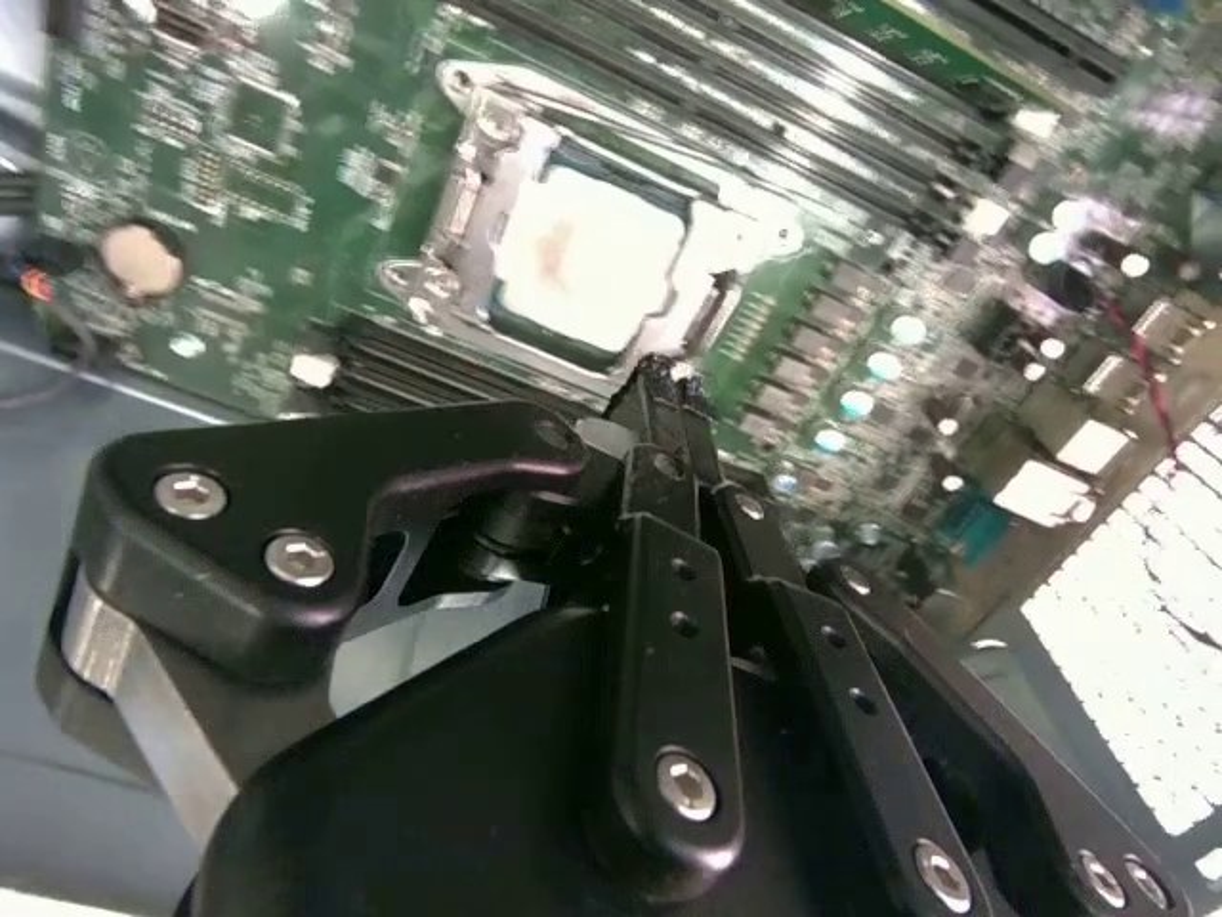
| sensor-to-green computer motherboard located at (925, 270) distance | 21.5cm. |
